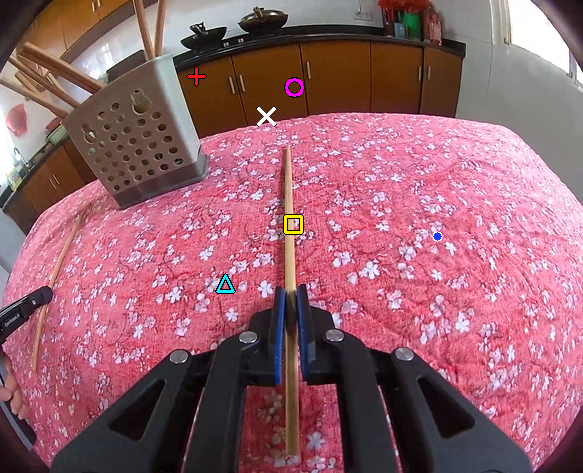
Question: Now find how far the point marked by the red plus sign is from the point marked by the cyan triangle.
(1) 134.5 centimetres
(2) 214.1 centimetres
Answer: 1

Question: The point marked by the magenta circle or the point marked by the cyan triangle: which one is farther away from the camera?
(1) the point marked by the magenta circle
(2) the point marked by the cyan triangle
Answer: 1

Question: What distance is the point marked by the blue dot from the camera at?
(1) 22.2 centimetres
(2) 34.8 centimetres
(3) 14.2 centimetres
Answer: 3

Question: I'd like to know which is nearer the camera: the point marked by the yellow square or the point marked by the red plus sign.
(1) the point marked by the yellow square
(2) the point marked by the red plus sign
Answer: 1

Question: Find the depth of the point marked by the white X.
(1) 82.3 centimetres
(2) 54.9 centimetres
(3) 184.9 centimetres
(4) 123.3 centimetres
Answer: 4

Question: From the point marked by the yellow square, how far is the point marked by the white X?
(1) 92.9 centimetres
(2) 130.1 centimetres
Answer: 2

